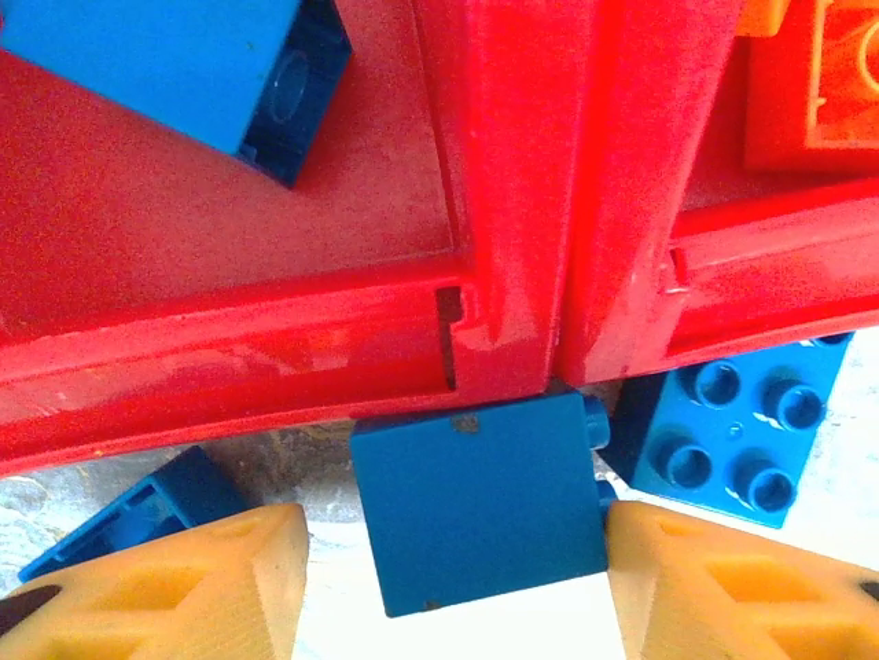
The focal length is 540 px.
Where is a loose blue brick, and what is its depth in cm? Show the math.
Position in the image: (481, 497)
Edge pixels: (366, 522), (596, 484)
Apparent size = sqrt((596 - 366)**2 + (522 - 484)**2) = 233 px
Physical size ~ 3.8 cm
Distance from the camera = focal length * physical size / apparent size = 540 * 3.8 / 233 = 8.8 cm
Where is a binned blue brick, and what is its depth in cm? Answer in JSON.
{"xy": [208, 70], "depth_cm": 8.0}
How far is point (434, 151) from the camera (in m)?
0.11
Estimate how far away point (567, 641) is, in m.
0.12
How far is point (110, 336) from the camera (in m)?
0.07
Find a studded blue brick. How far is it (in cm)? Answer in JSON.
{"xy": [735, 433], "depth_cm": 9.9}
